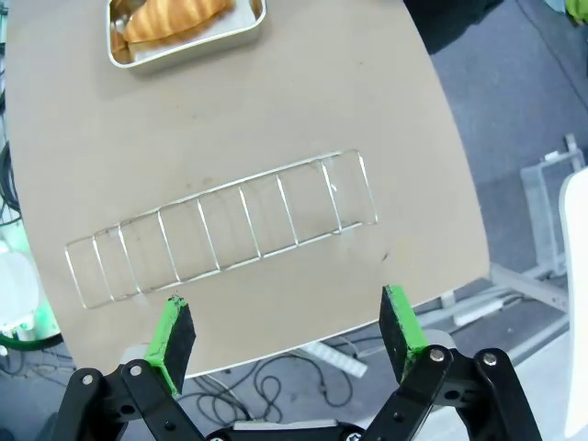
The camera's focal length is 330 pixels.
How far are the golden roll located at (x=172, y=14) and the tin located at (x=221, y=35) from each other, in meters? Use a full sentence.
As the crow flies, the golden roll located at (x=172, y=14) to the tin located at (x=221, y=35) is 0.079 m.
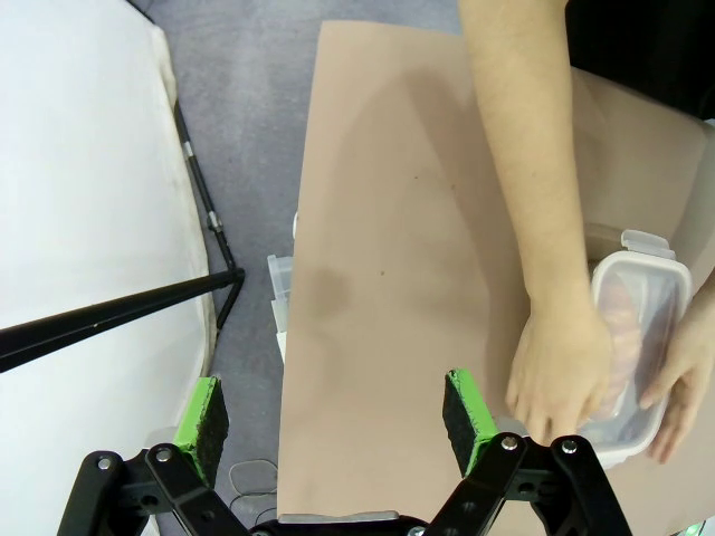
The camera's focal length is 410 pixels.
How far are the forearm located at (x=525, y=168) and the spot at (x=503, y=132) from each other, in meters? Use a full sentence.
As the crow flies, the forearm located at (x=525, y=168) to the spot at (x=503, y=132) is 0.028 m.
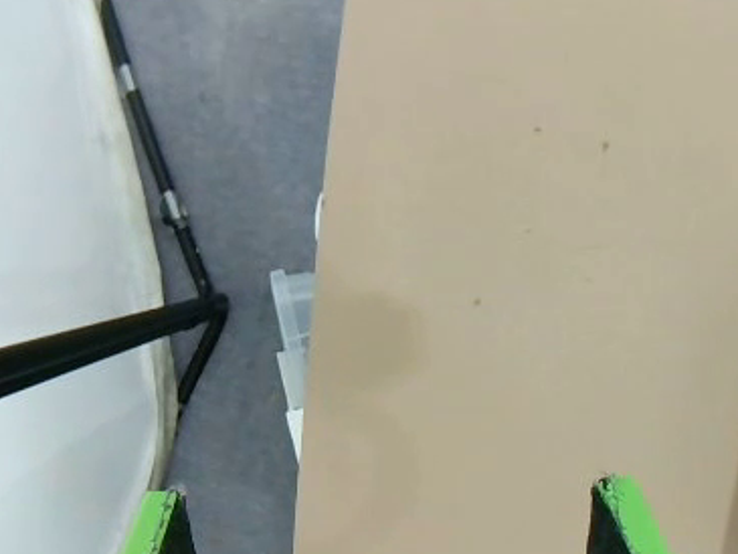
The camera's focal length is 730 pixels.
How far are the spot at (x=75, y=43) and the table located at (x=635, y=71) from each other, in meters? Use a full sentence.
As the crow flies, the spot at (x=75, y=43) to the table located at (x=635, y=71) is 1.064 m.
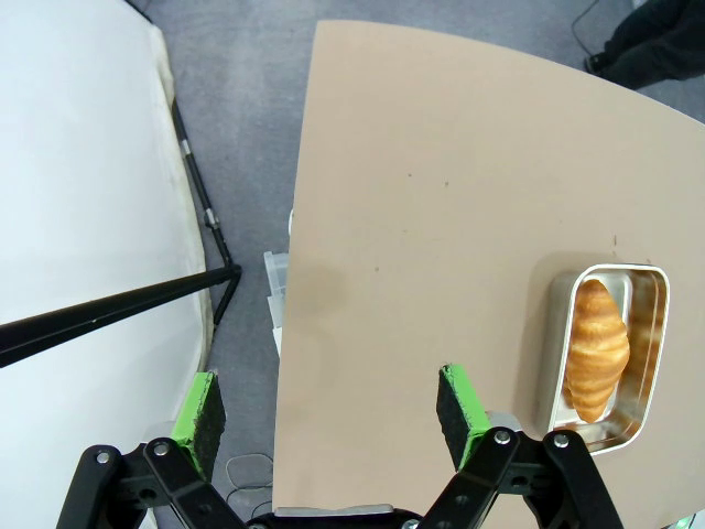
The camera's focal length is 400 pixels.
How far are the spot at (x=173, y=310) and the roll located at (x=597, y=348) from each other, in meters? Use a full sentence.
As the crow flies, the spot at (x=173, y=310) to the roll located at (x=597, y=348) is 0.959 m.
